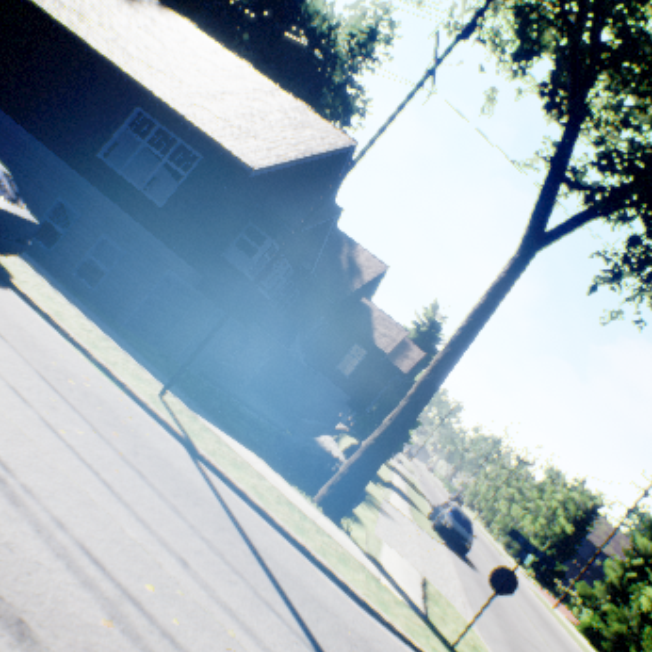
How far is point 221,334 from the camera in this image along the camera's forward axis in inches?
1056

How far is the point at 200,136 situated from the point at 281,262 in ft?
25.5

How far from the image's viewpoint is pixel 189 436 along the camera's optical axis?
10.9 meters

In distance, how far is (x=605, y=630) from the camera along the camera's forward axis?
36.9 meters

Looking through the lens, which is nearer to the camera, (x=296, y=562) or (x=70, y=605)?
(x=70, y=605)

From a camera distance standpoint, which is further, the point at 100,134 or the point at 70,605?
the point at 100,134

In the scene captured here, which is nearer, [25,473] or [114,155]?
[25,473]

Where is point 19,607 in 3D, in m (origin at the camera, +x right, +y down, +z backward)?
(-2.08, 1.92, -4.03)

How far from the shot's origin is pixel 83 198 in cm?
1905

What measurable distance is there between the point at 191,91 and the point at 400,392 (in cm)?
3967

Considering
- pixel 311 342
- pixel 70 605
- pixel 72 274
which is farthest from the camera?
pixel 311 342

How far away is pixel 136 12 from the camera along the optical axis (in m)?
23.8

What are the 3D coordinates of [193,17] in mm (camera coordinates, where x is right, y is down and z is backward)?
(-10505, -24168, -47983)

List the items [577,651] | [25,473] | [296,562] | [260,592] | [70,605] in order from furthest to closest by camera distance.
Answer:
[577,651] → [296,562] → [260,592] → [25,473] → [70,605]

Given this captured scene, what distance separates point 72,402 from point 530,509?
232ft

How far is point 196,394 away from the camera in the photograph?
1550cm

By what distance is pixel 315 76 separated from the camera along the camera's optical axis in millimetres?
41043

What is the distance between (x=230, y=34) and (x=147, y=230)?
29.9m

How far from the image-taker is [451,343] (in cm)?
1482

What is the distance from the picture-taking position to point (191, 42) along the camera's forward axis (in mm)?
23965

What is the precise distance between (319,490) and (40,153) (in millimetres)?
14070

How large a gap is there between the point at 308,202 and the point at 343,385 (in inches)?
661

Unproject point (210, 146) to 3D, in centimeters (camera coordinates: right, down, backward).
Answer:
(-361, -555, -1879)
